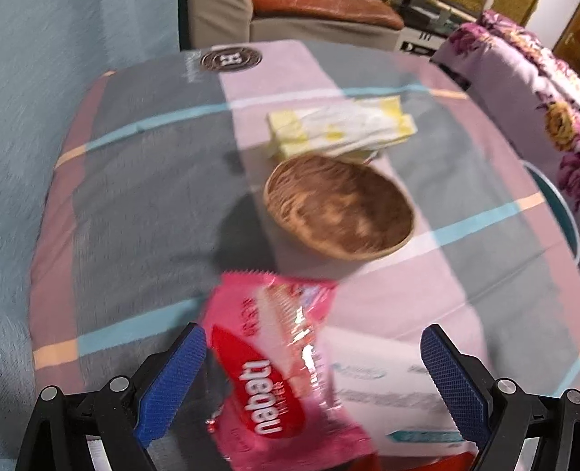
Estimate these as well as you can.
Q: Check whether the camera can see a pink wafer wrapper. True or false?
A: True
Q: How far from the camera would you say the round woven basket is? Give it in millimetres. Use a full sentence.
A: The estimated depth of the round woven basket from the camera is 218 millimetres.
